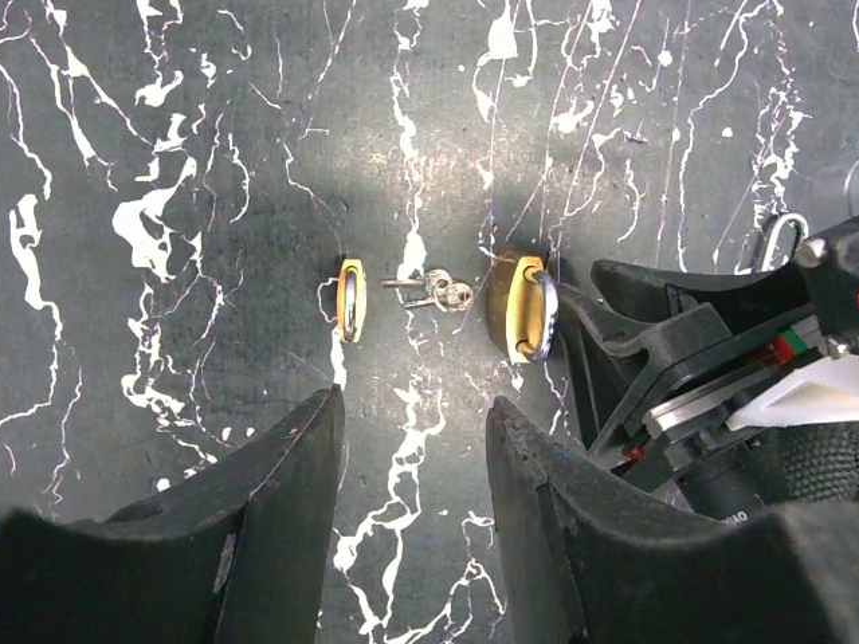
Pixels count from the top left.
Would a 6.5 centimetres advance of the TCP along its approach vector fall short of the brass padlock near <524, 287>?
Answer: yes
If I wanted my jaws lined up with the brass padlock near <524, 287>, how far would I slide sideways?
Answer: 2 inches right
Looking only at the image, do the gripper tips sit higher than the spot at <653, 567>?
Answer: yes
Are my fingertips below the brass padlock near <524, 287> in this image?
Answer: yes
